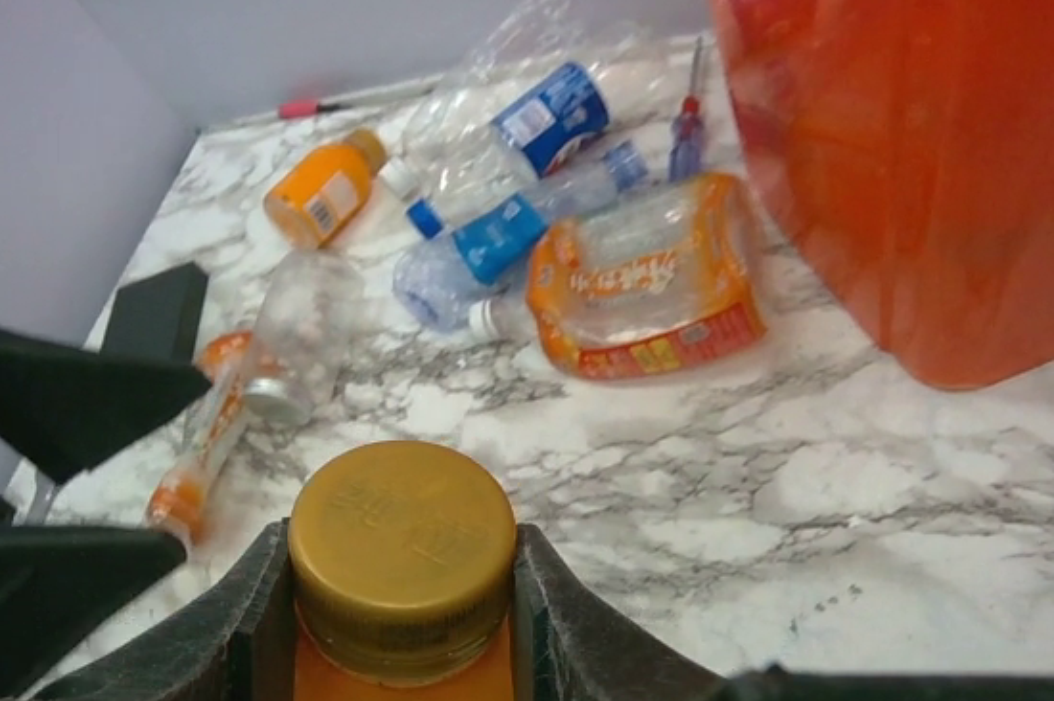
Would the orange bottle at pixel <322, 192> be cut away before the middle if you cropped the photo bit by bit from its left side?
Yes.
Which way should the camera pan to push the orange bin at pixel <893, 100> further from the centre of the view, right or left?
Left.
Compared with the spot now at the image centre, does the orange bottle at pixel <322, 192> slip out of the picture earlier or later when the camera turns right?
Earlier.
